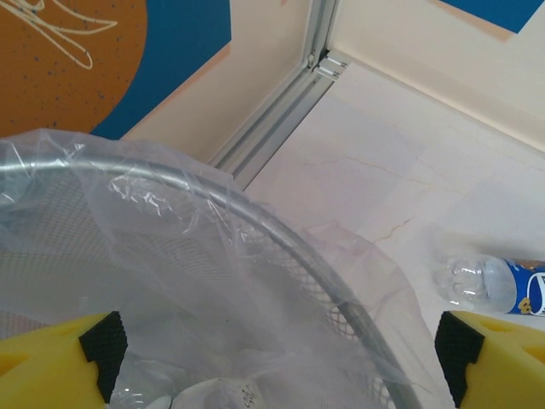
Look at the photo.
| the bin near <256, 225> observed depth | 12.5 cm |
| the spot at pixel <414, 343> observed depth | 37.3 cm |
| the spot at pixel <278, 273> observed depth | 13.1 cm |
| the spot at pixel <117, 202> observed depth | 13.8 cm |
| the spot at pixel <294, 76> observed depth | 58.5 cm |
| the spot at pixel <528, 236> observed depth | 44.6 cm |
